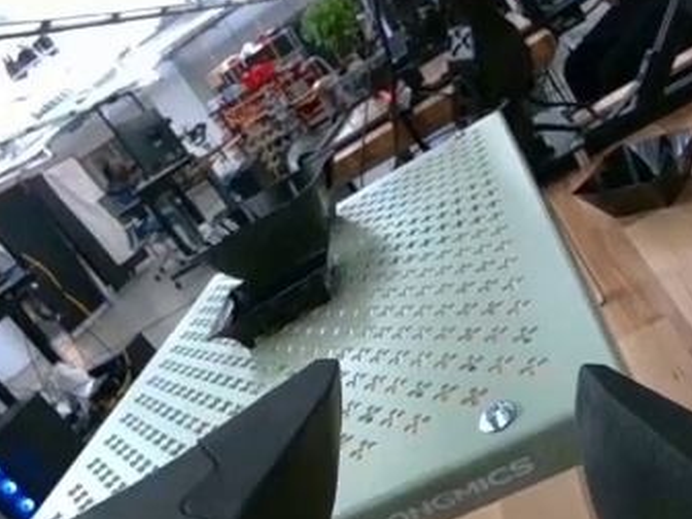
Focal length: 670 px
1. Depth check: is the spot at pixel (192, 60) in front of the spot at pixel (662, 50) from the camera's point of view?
No.
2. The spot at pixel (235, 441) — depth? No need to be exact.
75 mm, roughly.
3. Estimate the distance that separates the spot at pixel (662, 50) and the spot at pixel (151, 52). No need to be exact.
That's roughly 4452 mm.
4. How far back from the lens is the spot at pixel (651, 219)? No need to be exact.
The camera is 513 mm from the spot at pixel (651, 219).
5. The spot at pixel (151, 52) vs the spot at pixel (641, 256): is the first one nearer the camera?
No.
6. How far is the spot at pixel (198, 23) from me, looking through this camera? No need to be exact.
Looks like 4626 mm.
